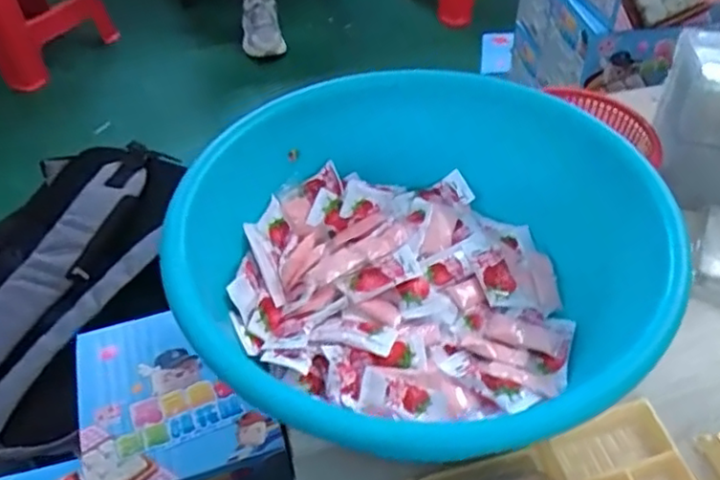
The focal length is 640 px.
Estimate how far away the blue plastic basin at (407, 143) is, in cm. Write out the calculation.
Edge pixels: (160, 266), (691, 266)
Physical span ≈ 32.6 cm
Span in pixels = 691 − 160 = 531 px
Depth = focal length × physical span ÷ span in pixels = 640 × 32.6 ÷ 531 = 39.3 cm
